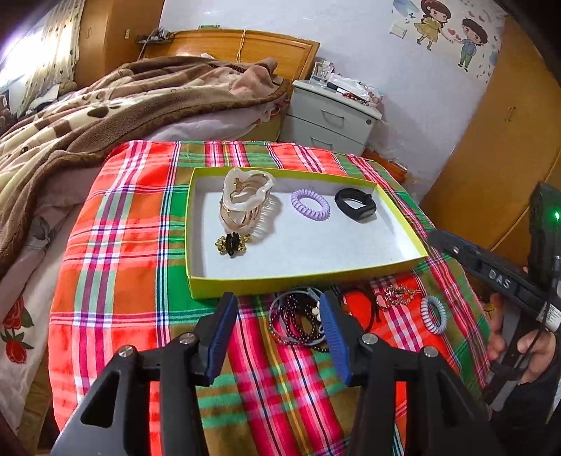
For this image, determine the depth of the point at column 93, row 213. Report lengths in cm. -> Maybe 18.2 centimetres.
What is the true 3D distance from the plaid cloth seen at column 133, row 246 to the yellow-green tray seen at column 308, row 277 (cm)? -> Just about 16.7 centimetres.
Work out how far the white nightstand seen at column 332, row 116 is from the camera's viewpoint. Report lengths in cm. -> The depth is 78.6 centimetres.
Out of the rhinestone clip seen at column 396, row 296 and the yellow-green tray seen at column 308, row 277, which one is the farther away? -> It would be the rhinestone clip.
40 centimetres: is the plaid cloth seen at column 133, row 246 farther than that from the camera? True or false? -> False
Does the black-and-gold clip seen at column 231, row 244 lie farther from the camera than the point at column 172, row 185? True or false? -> False
